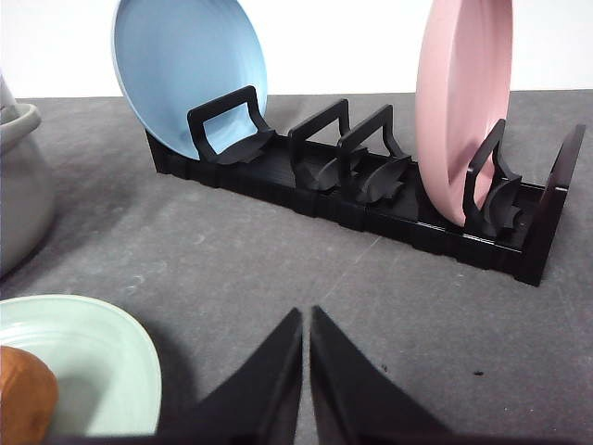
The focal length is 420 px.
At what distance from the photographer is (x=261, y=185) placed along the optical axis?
0.41m

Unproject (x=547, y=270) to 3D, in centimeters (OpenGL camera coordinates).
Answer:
(18.0, -3.6, -31.2)

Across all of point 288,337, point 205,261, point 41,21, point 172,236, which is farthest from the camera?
point 41,21

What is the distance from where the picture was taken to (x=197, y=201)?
0.43 m

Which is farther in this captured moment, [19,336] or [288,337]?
[19,336]

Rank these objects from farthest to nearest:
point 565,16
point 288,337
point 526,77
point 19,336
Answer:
point 526,77, point 565,16, point 19,336, point 288,337

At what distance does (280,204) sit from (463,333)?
0.681ft

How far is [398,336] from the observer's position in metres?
0.27

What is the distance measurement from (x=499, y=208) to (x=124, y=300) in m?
0.31

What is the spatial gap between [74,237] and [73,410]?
191mm

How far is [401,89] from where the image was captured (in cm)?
68.3

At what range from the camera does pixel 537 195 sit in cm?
37.5

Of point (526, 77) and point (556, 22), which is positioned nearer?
point (556, 22)

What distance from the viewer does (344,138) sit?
343 mm

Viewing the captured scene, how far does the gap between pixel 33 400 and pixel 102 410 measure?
1.51 inches

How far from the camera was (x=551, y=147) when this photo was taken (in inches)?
19.04

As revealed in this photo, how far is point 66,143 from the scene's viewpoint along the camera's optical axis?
578 mm

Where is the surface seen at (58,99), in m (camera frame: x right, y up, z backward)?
(-0.442, 0.219, -0.758)

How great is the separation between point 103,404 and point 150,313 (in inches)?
2.90

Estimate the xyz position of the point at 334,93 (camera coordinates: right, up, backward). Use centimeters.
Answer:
(5.1, 21.5, -70.3)

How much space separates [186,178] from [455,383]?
344 mm

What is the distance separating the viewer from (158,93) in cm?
42.9

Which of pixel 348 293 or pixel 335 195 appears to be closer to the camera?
pixel 348 293
